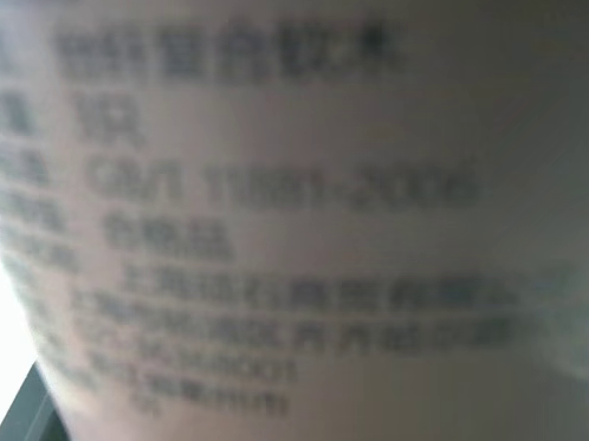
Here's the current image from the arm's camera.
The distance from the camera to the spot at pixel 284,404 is 5.6 cm.
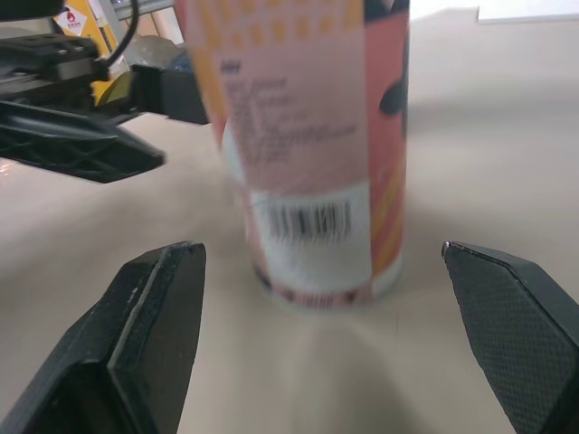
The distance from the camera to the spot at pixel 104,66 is 18.7 cm.
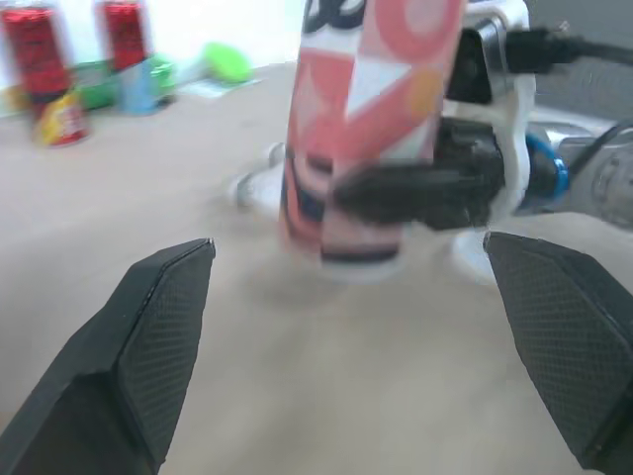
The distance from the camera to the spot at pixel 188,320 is 8.3 cm.
